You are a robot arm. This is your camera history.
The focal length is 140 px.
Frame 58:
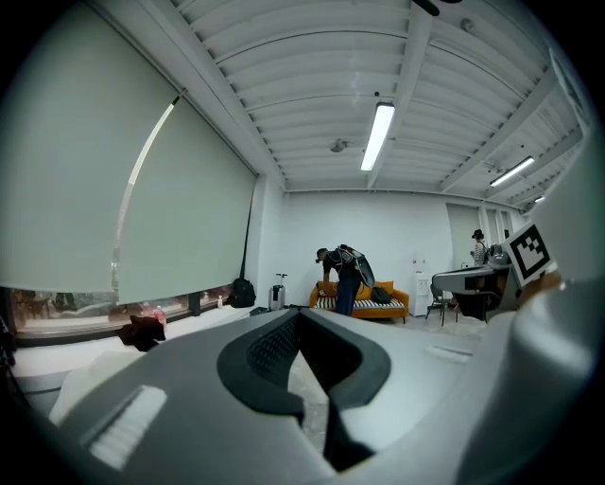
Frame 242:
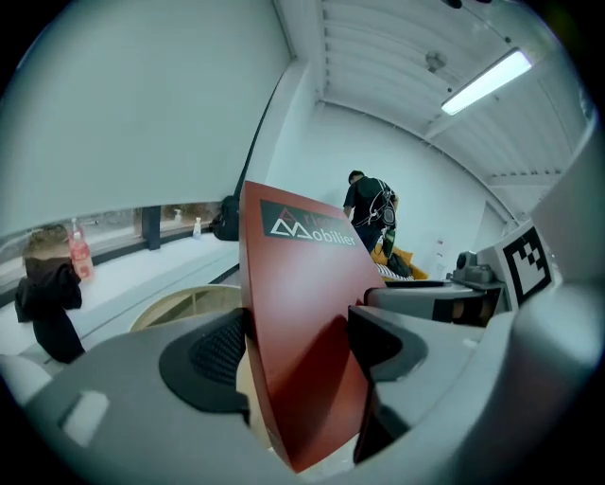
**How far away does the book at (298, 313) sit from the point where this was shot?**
0.08 m

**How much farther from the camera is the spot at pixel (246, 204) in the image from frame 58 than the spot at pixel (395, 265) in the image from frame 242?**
0.35 m

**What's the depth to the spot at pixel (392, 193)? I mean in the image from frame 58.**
2.99 m

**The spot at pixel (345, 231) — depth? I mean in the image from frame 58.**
3.08 m

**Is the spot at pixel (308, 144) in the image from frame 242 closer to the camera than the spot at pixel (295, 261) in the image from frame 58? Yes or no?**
yes

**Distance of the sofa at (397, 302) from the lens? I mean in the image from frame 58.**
2.13 m

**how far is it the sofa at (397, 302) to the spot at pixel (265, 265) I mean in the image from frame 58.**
2.44 m

